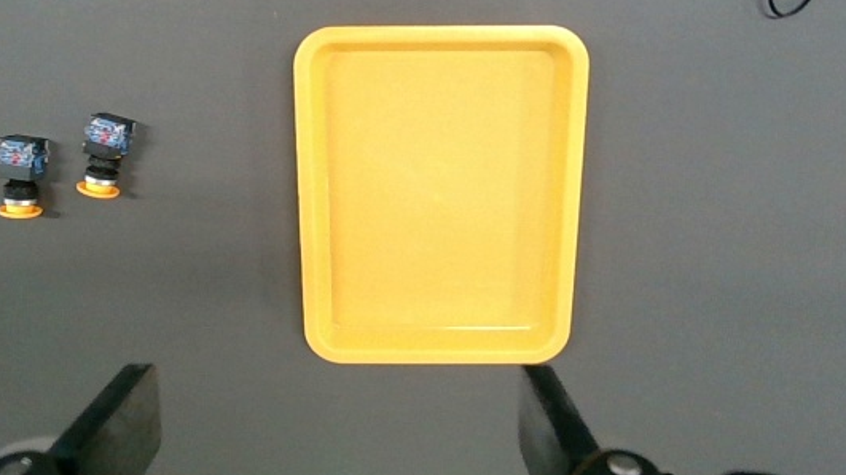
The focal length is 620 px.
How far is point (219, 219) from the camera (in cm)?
62.6
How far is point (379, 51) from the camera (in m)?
0.578
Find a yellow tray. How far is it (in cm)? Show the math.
Pixel: (438, 134)
Endpoints: (441, 27), (441, 362)
Size in the image = 362 - 27 = 335 px
True size: about 33.1 cm
Depth = focal length * true size / size in the image = 620 * 33.1 / 335 = 61.3 cm
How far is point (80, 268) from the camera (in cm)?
64.4
